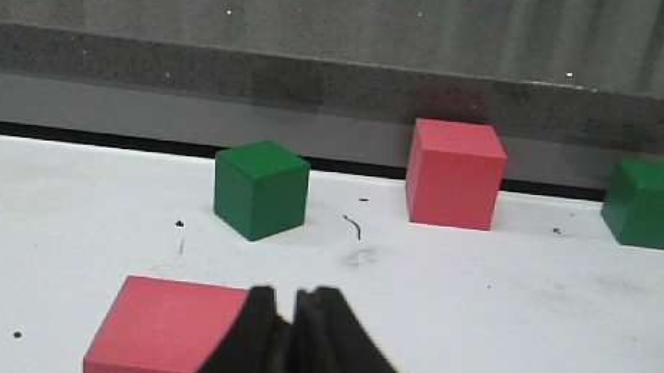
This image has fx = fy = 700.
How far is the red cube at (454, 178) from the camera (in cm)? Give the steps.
Physical size ≈ 8.0 cm
Edge pixels: (449, 226), (461, 121)
Size in the image = √((461 - 449)² + (226 - 121)²) = 106 px
Depth = focal length × physical size / size in the image = 700 × 8.0 / 106 = 52.8 cm
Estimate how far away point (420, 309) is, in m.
0.427
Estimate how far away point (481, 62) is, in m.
0.574
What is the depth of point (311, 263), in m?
0.461
